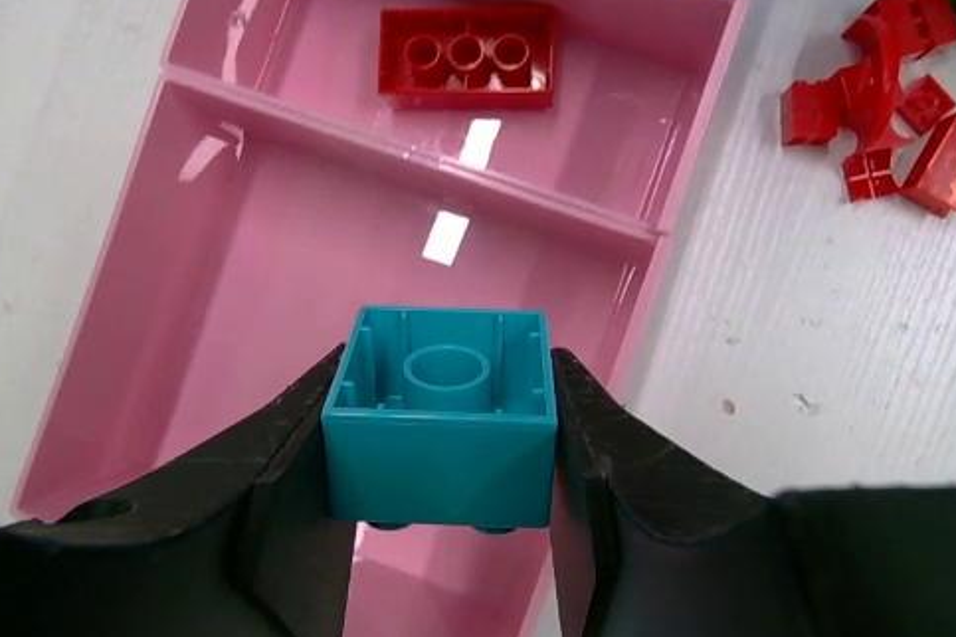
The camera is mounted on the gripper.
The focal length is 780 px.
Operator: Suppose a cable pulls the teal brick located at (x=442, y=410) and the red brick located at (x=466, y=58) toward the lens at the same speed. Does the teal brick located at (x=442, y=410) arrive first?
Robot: yes
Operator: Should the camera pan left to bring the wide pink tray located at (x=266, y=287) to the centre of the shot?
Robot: yes
